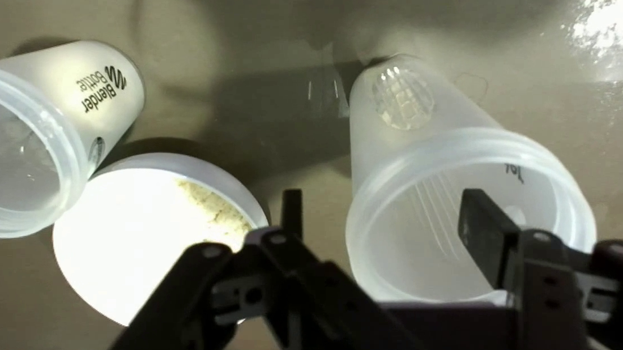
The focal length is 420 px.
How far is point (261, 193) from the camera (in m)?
0.366
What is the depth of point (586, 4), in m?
0.286
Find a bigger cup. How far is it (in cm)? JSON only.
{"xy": [46, 105], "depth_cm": 20.3}
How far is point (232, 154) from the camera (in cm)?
34.8
